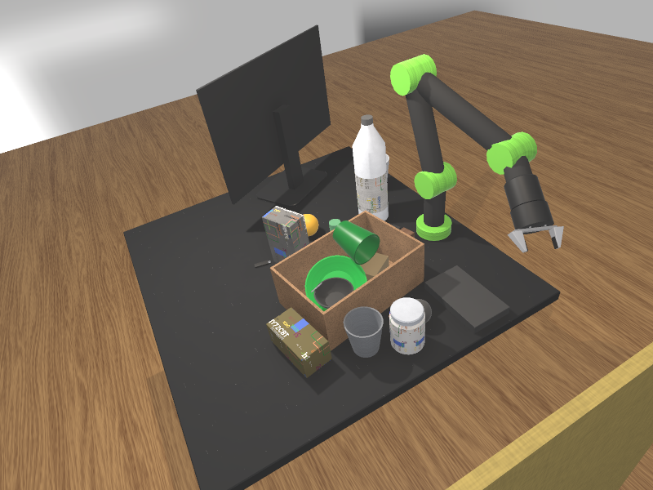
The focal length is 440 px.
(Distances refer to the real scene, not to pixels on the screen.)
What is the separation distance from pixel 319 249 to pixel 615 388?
0.683 m

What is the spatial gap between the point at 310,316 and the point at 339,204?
1.714 feet

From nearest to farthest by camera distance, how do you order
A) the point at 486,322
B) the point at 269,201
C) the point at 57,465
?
the point at 486,322 < the point at 269,201 < the point at 57,465

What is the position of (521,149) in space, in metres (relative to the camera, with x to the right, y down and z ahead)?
(0.423, -0.207, 0.950)

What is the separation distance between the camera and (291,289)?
3.142 ft

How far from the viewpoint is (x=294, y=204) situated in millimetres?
1395

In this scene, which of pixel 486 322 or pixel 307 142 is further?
pixel 307 142

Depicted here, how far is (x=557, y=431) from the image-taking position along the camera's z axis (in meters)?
0.494

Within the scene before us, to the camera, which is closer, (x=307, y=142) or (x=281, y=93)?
(x=281, y=93)

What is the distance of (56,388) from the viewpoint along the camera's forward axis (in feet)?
6.785

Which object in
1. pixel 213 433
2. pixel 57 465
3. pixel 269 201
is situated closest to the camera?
pixel 213 433

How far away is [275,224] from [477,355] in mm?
1265

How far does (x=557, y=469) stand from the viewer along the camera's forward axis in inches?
23.56

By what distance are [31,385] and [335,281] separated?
1.894 metres

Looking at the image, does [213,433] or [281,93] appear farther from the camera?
[281,93]

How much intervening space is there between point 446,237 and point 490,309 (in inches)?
11.12

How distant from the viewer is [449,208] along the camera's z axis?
2753mm

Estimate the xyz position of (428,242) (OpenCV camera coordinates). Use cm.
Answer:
(27.8, -0.6, 118.6)

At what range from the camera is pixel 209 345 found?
3.308ft

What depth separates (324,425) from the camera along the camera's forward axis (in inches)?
32.53

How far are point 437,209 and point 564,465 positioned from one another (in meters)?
0.669

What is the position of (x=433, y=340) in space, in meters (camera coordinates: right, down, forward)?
(0.231, 0.206, 0.941)

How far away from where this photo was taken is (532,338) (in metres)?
1.949
